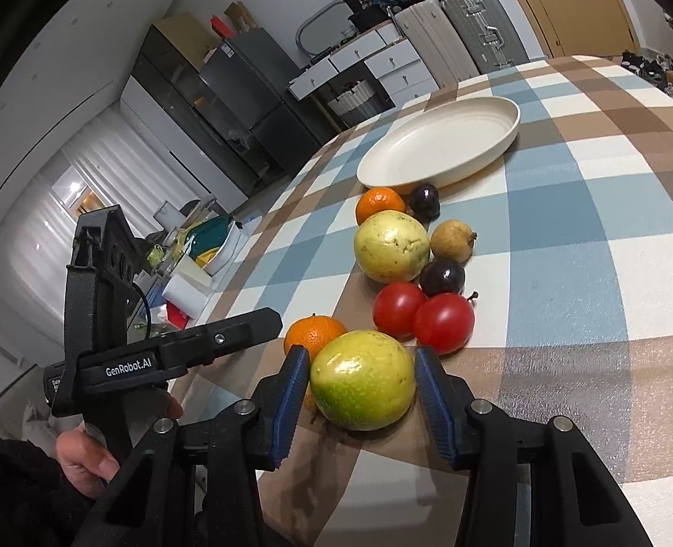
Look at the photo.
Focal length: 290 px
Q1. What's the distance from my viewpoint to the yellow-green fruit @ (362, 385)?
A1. around 3.9 in

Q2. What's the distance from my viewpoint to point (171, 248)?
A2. around 53.0 in

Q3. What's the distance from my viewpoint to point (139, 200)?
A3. around 108.2 in

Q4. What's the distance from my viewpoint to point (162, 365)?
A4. around 4.2 in

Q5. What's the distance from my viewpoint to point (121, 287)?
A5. around 6.6 in

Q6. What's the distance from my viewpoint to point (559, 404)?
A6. around 3.3 in

